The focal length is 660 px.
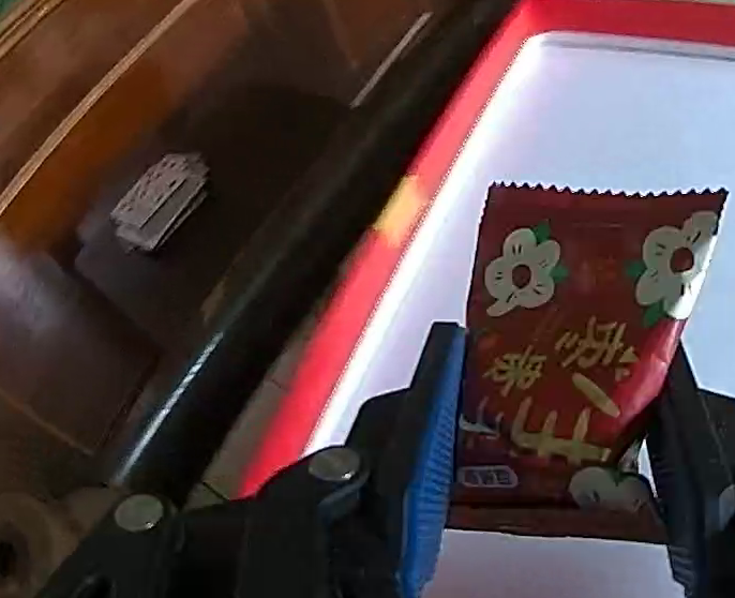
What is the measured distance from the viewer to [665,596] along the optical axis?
0.15 metres

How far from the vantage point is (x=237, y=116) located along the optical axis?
86.1 centimetres

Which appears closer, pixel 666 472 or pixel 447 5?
pixel 666 472

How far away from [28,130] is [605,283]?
32.24 inches

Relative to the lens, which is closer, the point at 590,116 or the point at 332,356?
the point at 332,356

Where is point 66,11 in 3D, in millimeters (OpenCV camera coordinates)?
(-404, -330, 722)

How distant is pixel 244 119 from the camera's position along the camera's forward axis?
854 mm

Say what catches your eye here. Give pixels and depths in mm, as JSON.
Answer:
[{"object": "red packet", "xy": [588, 329], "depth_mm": 102}]

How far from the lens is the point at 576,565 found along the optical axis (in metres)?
0.16

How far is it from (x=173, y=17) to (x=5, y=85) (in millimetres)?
276

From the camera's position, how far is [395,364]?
0.708ft

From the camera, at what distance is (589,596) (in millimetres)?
158

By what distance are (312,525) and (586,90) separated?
0.23 meters

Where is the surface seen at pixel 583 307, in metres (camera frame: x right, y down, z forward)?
(0.035, 0.002, 0.104)

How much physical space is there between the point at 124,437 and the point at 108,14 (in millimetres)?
715

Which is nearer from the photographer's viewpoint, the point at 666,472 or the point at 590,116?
the point at 666,472

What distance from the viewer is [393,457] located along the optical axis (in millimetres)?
87

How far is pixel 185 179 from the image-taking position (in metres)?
0.77
